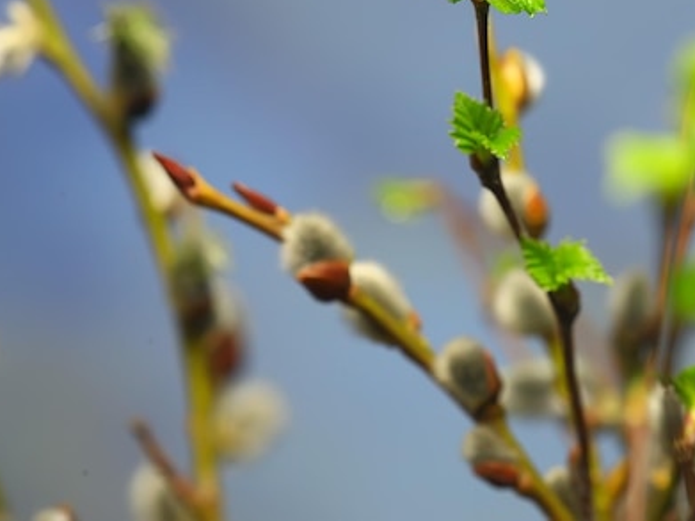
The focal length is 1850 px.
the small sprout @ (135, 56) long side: 0.023 metres
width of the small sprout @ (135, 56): 0.011 metres
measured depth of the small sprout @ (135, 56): 0.383 metres
